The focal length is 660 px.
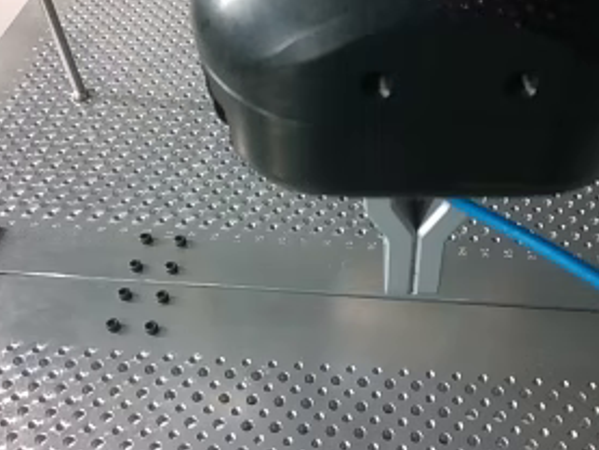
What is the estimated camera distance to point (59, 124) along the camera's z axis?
705 millimetres

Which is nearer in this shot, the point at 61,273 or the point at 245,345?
the point at 245,345

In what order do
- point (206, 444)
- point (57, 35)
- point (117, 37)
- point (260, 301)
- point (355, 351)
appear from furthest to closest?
point (117, 37) > point (57, 35) > point (260, 301) > point (355, 351) > point (206, 444)

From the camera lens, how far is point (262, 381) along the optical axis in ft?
1.609

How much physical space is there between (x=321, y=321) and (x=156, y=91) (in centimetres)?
35.1

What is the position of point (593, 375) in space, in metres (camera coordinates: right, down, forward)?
(0.221, 0.113, 0.476)

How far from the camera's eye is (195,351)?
1.682 feet

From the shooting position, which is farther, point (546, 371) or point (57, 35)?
point (57, 35)

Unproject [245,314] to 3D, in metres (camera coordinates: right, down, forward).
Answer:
(-0.043, 0.072, 0.533)

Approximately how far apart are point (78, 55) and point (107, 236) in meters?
0.292

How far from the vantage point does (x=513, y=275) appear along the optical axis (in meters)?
0.543

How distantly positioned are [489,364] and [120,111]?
461 mm

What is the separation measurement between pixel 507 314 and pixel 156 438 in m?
0.282

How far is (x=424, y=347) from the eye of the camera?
19.75 inches

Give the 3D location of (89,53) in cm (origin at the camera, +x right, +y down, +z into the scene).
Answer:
(-23.9, -19.7, 79.1)

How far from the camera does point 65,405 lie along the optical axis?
0.488 metres

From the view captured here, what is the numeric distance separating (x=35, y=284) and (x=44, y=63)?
322 millimetres

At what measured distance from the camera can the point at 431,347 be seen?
0.501m

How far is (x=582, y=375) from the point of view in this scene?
47.6 cm

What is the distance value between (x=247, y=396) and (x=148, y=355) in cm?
8.6

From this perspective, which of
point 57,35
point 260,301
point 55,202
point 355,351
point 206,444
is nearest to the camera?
point 206,444

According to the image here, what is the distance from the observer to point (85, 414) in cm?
48.3

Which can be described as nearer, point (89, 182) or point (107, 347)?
point (107, 347)
